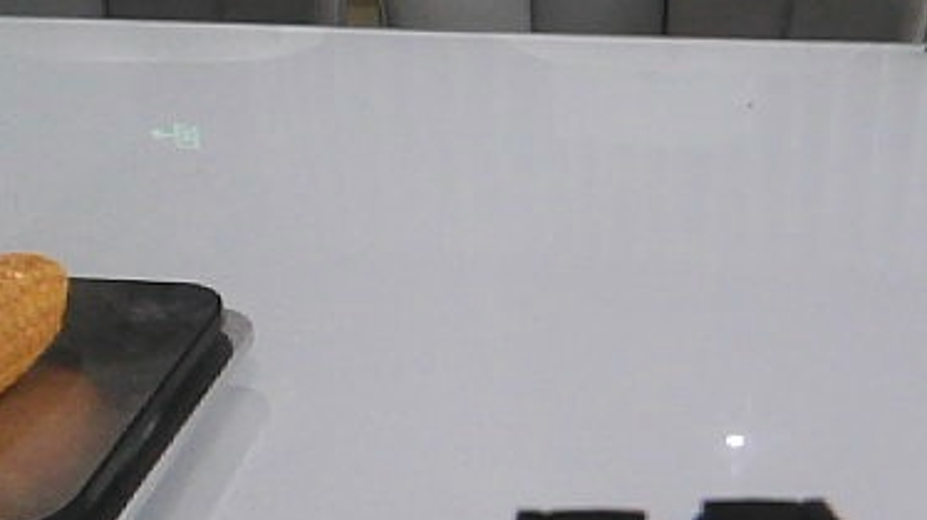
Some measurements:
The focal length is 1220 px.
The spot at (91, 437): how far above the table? It's 4.0cm up.
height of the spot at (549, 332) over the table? It's 0.0cm up.
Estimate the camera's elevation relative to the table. It's 26.2cm up.
